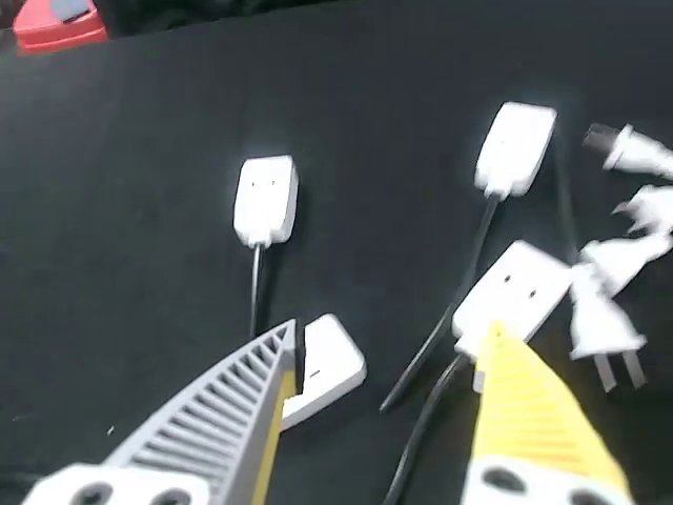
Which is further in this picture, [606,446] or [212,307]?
[212,307]

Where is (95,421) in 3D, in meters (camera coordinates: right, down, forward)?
(-0.106, 0.081, 0.222)

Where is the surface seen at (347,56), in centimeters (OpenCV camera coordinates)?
(1.6, -13.8, 34.7)

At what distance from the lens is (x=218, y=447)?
8.3 centimetres

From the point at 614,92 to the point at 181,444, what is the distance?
1.032 feet

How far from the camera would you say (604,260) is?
21.4 centimetres

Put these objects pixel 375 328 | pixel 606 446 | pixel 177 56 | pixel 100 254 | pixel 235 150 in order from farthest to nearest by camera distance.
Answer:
pixel 177 56 → pixel 235 150 → pixel 100 254 → pixel 375 328 → pixel 606 446

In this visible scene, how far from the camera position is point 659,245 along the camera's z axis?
0.220 meters

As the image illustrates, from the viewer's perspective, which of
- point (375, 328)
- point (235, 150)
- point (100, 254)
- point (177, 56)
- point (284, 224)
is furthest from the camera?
point (177, 56)

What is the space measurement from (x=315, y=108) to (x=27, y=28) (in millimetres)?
1415

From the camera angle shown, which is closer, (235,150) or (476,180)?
(476,180)

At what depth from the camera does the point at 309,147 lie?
0.301m

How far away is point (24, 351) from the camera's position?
0.249m

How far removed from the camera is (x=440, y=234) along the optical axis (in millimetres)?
251

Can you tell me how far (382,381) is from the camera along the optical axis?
212 mm

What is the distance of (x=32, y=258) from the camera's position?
0.284 m

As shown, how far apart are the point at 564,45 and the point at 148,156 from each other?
0.939 ft

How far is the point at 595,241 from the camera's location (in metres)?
0.235

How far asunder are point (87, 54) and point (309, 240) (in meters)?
0.284

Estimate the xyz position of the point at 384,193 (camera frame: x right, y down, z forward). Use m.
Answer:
(0.033, -0.030, 0.272)

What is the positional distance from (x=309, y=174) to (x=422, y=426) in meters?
0.157

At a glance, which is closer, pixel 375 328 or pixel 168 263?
pixel 375 328

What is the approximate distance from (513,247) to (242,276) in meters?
0.136
